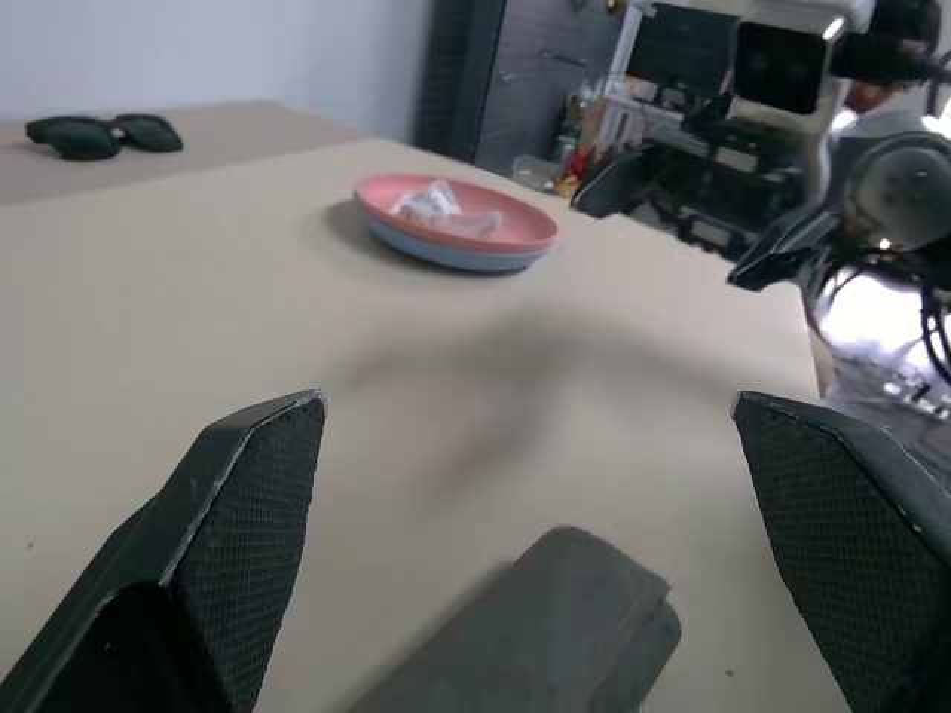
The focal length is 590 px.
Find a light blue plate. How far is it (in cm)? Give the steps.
Location: (462, 256)
Endpoints: (370, 230), (530, 264)
Span in the image = sqrt((530 - 370)^2 + (264 - 230)^2) = 164 px
Physical span ≈ 13.8 cm
Depth = focal length * physical span / span in the image = 590 * 13.8 / 164 = 49.6 cm
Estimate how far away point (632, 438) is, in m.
0.345
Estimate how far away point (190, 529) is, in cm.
6.0
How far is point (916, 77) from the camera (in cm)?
23.4
